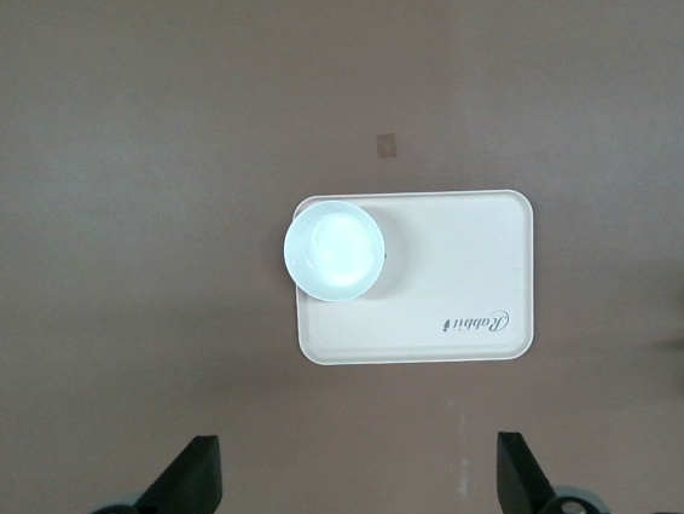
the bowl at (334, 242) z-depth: 58.9 cm
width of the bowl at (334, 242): 11.9 cm
